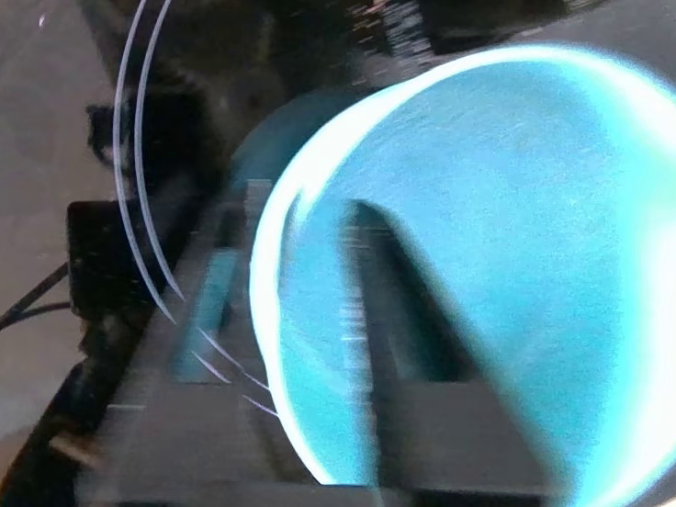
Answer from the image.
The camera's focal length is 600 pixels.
Prompt: Find the distance between the spot at pixel (68, 234) and the camera. Round it. Tell me briefly.
Response: Roughly 7 inches from the viewpoint.

Prompt: Compute the depth of the spot at pixel (125, 14) in camera coordinates. Round it. Tell me briefly.
Response: 7 inches, roughly.

Prompt: How far is the spot at pixel (17, 481) from where the picture was taken? Round it. Tell me briefly.
Response: Around 7 inches.

Prompt: I'd like the distance from the camera to the spot at pixel (134, 5). Round it. Answer in a sentence.
Response: I'd say 7 inches.

Prompt: Can you tell how far the spot at pixel (467, 246) is from the camera? Round it. Tell me briefly.
Response: Around 7 inches.

Prompt: How far is the spot at pixel (583, 141) from where the picture was taken? Round it. Answer in a sentence.
Response: I'd say 7 inches.

Prompt: what is distance of the spot at pixel (580, 240) to the camera
Round it. Tell me briefly.
Response: Roughly 7 inches from the viewpoint.

